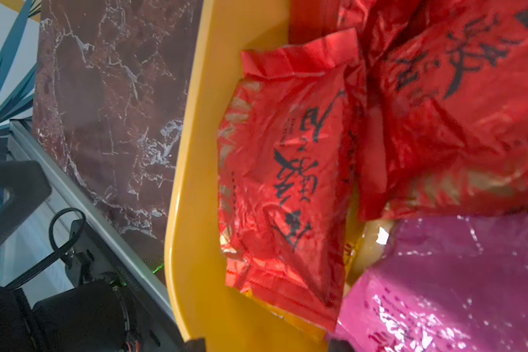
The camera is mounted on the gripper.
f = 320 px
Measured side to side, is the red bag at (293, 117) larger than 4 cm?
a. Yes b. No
a
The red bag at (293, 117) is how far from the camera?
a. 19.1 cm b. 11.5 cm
b
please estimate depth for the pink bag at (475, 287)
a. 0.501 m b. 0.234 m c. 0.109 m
c
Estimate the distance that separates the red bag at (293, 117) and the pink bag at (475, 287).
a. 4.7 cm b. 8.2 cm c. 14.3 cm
b
